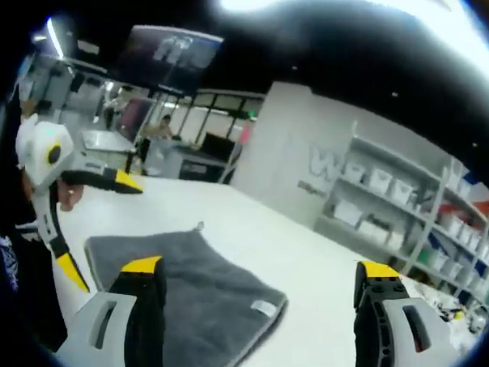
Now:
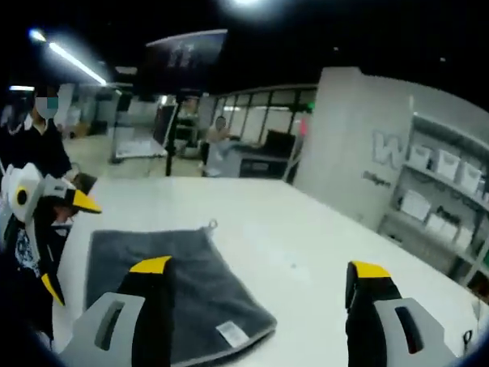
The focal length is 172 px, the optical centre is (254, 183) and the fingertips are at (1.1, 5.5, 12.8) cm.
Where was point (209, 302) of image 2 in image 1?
[234, 289]
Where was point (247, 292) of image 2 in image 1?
[257, 278]
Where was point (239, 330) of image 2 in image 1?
[268, 304]
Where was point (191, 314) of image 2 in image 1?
[226, 300]
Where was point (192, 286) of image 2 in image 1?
[210, 277]
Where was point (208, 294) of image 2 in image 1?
[227, 282]
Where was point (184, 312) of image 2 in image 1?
[220, 299]
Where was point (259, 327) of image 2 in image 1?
[278, 299]
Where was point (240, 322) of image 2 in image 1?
[265, 298]
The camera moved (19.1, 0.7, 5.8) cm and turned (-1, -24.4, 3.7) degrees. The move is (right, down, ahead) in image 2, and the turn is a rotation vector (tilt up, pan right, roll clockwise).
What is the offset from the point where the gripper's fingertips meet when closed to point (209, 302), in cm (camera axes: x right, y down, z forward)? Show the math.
Same point in image 1: (234, 289)
Lens distortion: too large to triangulate
Depth ≈ 24.8 cm
Right of the camera ≈ -8.2 cm
Down from the camera ≈ 21.4 cm
Offset = (right, down, depth) - fingertips = (-8.2, 21.4, 24.8) - (1.1, 5.5, 12.8) = (-9.3, 15.9, 12.0) cm
Between the fingers? no
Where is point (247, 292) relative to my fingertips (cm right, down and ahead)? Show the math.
Same point in image 1: (257, 278)
Lens distortion: noticeable, but triangulation still works here
With the camera's turn undone = (257, 278) rotated by (1, 24.4, -3.7) degrees = (342, 282)
Disparity in x = 342 - 247 = 95 px
Pixels from centre = 342 - 254 = 88 px
Depth = (focal length * move right - pixels from centre * move ahead) / disparity = (172 * 19.1 - 88 * 5.8) / 95 = (3285.2 - 510.4) / 95 = 2774.8 / 95 = 29.2 cm
Right of the camera ≈ -1.5 cm
Down from the camera ≈ 21.6 cm
Offset = (right, down, depth) - fingertips = (-1.5, 21.6, 29.2) - (1.1, 5.5, 12.8) = (-2.6, 16.1, 16.4) cm
Between the fingers? no
